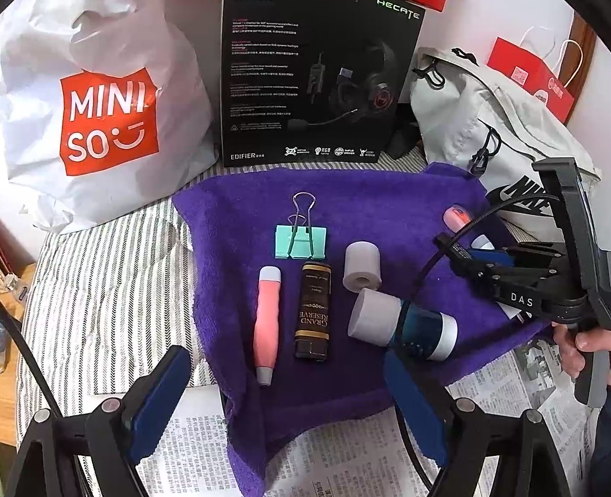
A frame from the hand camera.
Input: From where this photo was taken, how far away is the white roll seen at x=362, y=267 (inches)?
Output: I'd estimate 7.8 in.
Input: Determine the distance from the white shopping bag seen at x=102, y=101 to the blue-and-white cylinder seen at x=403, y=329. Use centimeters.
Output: I get 26.4 cm.
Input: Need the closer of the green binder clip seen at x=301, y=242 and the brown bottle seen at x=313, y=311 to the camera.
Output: The brown bottle, it seems.
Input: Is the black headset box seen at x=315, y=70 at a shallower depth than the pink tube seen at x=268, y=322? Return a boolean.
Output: False
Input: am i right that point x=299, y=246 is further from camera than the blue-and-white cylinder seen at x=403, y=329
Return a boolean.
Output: True
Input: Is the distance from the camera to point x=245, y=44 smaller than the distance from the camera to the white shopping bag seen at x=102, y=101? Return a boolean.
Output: False
